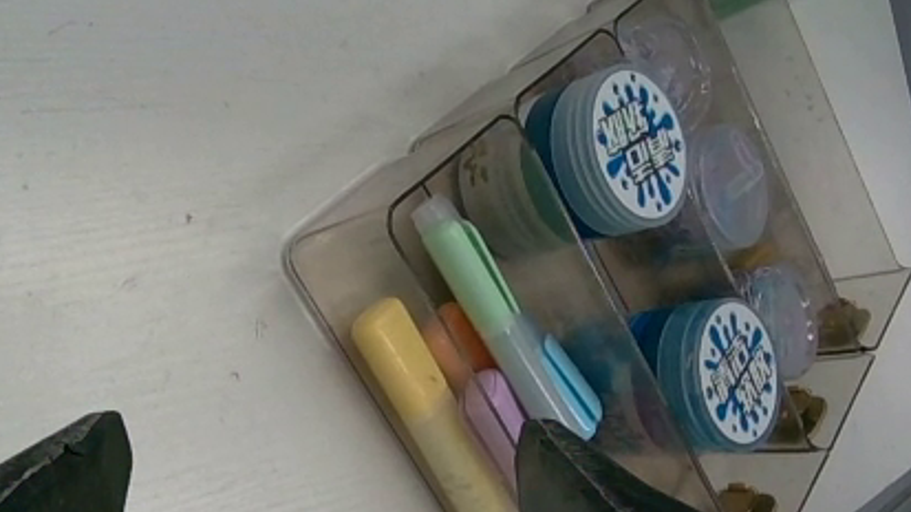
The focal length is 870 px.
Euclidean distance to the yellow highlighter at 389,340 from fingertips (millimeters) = 165
